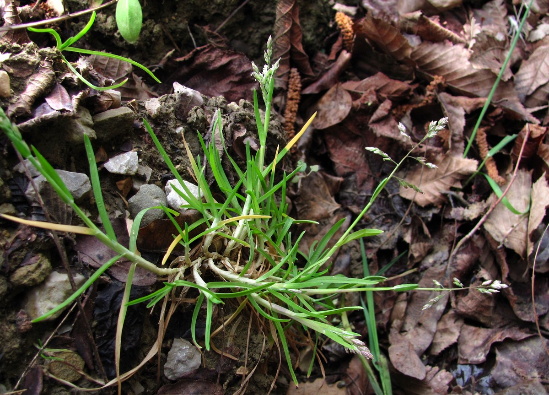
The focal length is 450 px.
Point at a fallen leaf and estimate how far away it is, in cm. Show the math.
Position in the image: (216, 73)
Edge pixels: (174, 59), (256, 83)
Span in pixels = sqrt((256 - 174)**2 + (83 - 59)**2) = 85 px
True span ~ 4.3 cm
Depth = focal length * true span / span in pixels = 450 * 4.3 / 85 = 22.8 cm
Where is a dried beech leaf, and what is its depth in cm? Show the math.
Position in the image: (466, 74)
Edge pixels: (415, 47), (537, 121)
Span in pixels = sqrt((537 - 415)**2 + (121 - 47)**2) = 143 px
True span ~ 7.8 cm
Depth = focal length * true span / span in pixels = 450 * 7.8 / 143 = 24.5 cm
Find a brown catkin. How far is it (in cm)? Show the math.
Position in the image: (293, 103)
Edge pixels: (291, 149), (294, 68)
Span in pixels = sqrt((294 - 291)**2 + (149 - 68)**2) = 81 px
True span ~ 4.4 cm
Depth = focal length * true span / span in pixels = 450 * 4.4 / 81 = 24.4 cm
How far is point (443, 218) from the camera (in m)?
0.230
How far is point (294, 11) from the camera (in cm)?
23.9
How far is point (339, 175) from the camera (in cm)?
24.3
